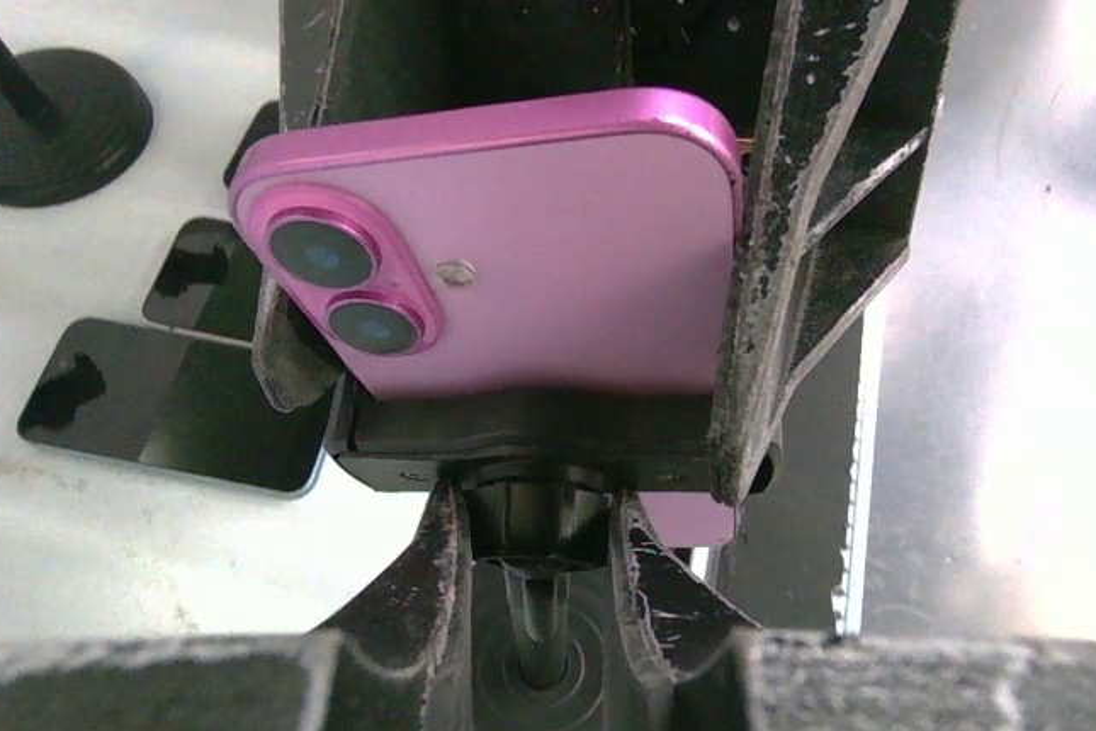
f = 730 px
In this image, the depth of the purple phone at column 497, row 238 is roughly 98 millimetres.
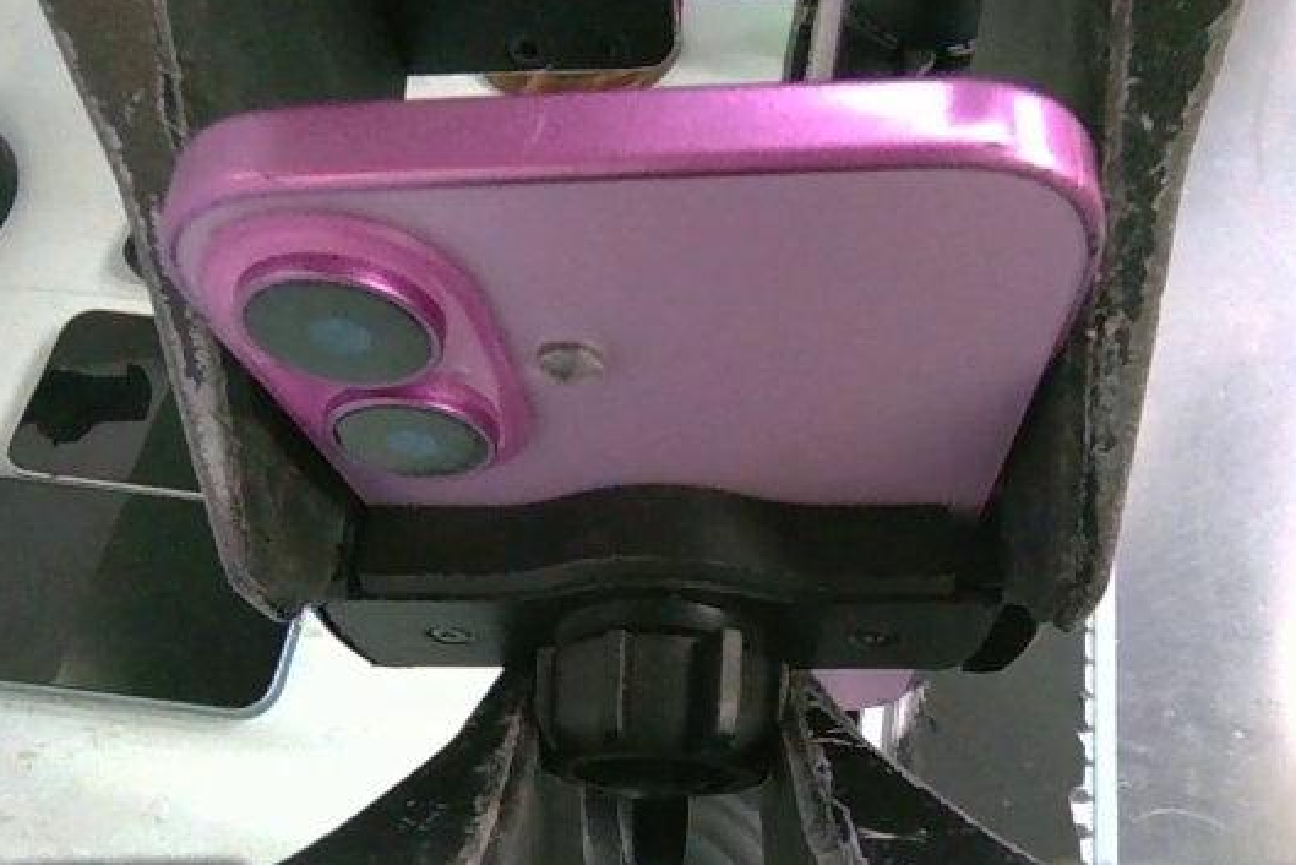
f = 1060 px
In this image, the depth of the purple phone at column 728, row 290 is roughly 80 millimetres.
